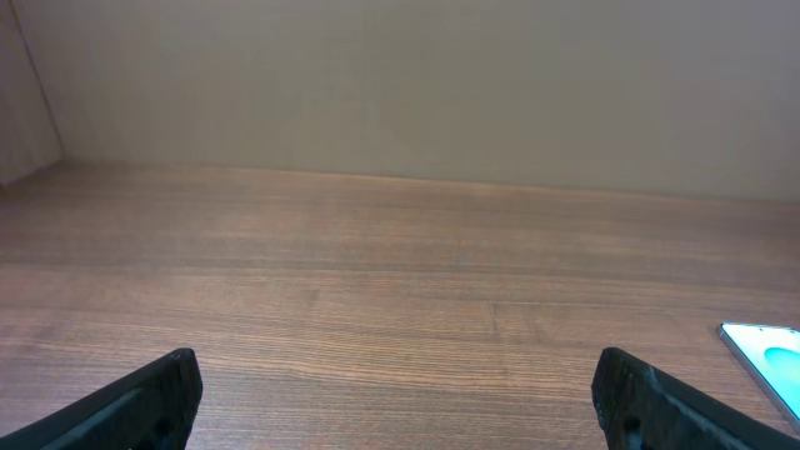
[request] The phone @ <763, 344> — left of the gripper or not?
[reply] Nope.
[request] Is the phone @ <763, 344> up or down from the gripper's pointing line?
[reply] Down.
